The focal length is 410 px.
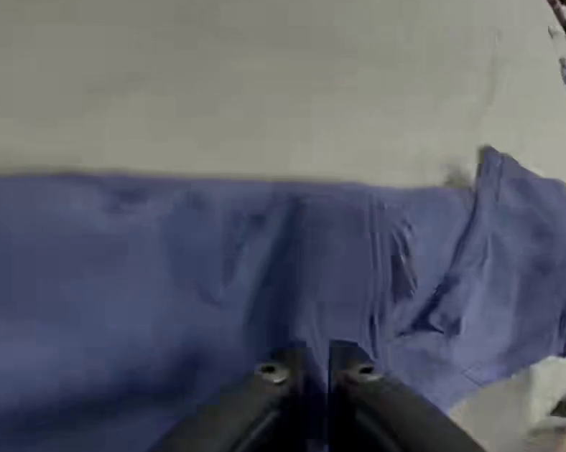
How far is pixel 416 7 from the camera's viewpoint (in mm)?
285

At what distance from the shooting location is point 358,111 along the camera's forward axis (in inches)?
8.21

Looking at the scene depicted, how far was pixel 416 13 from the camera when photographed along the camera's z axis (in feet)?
0.923

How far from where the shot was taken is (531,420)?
27.1 centimetres

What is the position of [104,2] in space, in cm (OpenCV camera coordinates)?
(-7.3, -8.5, 13.5)

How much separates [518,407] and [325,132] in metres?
0.254

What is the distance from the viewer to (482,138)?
0.297m

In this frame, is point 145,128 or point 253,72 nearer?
point 145,128

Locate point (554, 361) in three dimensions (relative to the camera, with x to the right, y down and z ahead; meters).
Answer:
(0.246, 0.136, 0.313)

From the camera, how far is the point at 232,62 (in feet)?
0.546

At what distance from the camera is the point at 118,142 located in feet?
0.431

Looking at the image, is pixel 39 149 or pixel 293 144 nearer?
pixel 39 149

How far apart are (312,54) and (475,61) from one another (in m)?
0.221

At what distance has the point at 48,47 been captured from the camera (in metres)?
0.121

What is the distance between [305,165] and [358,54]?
9.2 cm

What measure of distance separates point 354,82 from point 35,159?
16.5cm

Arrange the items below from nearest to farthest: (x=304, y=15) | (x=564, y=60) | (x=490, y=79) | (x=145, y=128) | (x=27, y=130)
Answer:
(x=27, y=130), (x=145, y=128), (x=304, y=15), (x=490, y=79), (x=564, y=60)

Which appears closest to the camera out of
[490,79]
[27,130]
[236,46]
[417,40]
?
[27,130]

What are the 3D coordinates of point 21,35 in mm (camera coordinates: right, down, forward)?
(-94, -63, 115)

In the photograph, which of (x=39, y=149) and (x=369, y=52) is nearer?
(x=39, y=149)

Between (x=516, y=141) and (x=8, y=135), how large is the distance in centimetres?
39.4

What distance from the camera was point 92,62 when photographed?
130 millimetres

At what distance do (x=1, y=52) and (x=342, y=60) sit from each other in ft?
0.552
